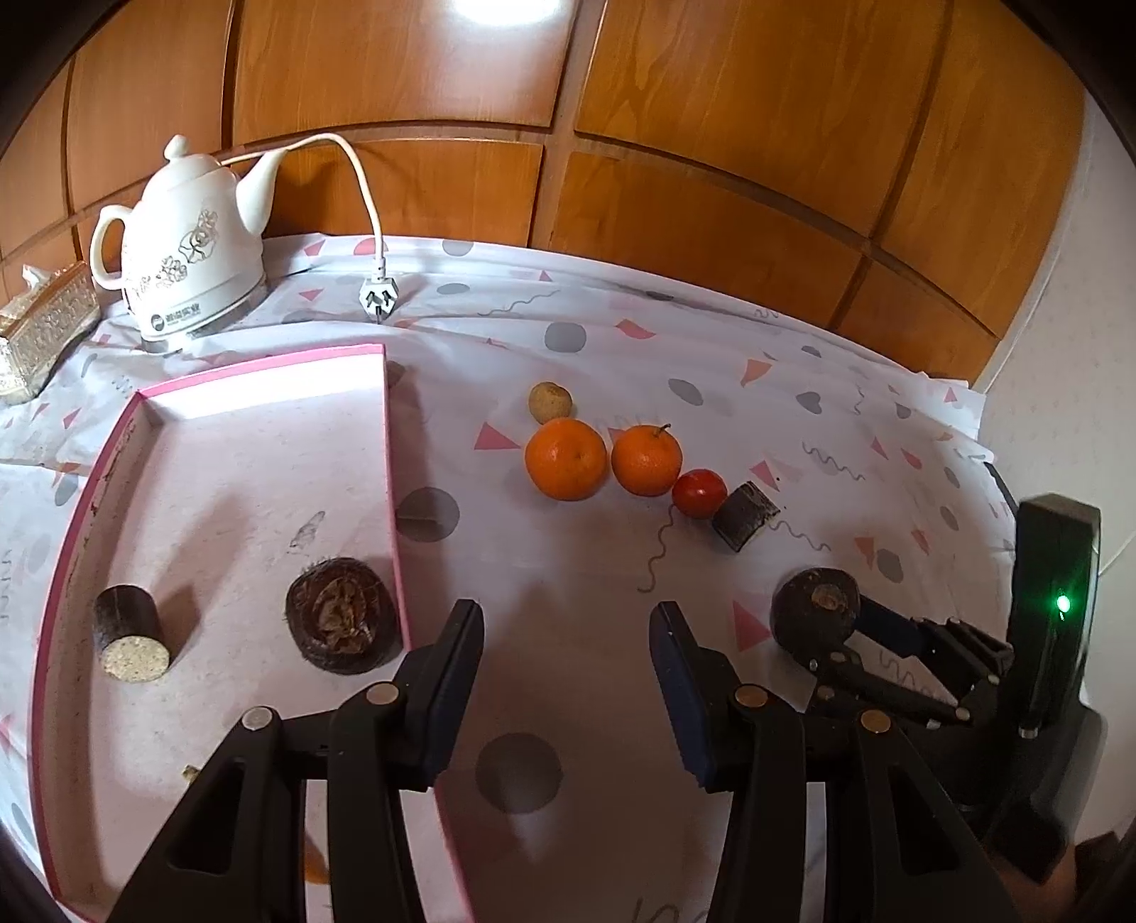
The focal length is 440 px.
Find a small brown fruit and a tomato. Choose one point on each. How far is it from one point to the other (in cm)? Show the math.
Small brown fruit: pixel (550, 402), depth ≈ 24.9 cm
Tomato: pixel (700, 491), depth ≈ 22.7 cm
Offset across the image ≈ 9.6 cm
Depth offset = 24.9 − 22.7 = 2.2 cm
Distance = √(offset across the image² + depth offset²) = √(9.6² + 2.2²) = 9.8 cm
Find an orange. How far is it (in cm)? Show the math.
Position in the image: (566, 453)
Edge pixels: (566, 417), (566, 500)
Apparent span = 500 − 417 = 83 px
Physical span ≈ 4.0 cm
Depth = focal length × physical span / apparent span = 440 × 4.0 / 83 = 21.2 cm
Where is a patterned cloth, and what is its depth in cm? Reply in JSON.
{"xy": [577, 815], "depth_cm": 12.5}
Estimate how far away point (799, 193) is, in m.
0.337
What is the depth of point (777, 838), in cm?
4.1
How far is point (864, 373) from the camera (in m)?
0.446
